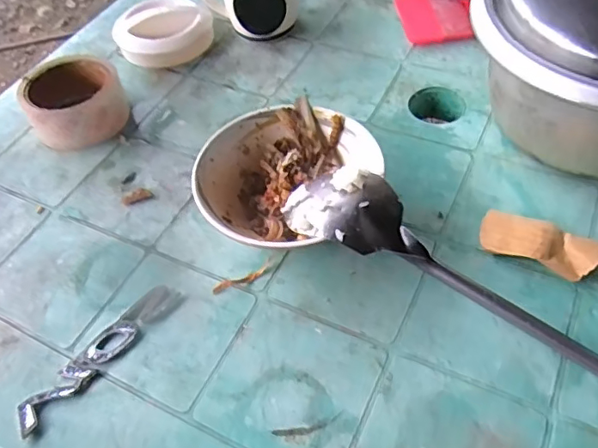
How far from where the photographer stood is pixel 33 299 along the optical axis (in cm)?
42.2

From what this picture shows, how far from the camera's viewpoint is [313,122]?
0.465 meters

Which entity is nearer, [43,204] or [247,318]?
[247,318]

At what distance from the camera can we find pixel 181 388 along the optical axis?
37.4 centimetres

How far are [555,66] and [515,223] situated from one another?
0.395 feet

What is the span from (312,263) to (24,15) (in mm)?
2136

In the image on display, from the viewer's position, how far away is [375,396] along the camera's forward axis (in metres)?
0.361

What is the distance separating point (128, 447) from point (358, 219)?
8.51 inches

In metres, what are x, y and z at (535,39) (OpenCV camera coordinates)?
(0.169, -0.131, 0.384)

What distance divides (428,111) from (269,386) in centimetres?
34.8

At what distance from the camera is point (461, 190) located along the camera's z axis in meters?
0.466

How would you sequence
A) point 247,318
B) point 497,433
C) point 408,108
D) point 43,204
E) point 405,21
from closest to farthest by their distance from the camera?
point 497,433
point 247,318
point 43,204
point 408,108
point 405,21

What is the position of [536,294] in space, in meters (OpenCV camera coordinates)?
(0.176, 0.052, 0.399)

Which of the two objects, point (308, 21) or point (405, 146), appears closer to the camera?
point (405, 146)

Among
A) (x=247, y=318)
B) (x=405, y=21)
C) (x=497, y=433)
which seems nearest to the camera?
(x=497, y=433)

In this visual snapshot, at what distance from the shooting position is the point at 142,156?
1.704ft

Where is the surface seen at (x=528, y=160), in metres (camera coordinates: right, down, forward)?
(0.204, -0.057, 0.479)

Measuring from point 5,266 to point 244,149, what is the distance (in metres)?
0.221

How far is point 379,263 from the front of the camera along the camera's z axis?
1.397 ft

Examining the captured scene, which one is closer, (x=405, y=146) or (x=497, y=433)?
(x=497, y=433)

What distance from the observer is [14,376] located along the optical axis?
0.384 metres

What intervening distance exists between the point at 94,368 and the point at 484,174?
0.354 metres

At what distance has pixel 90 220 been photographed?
475mm
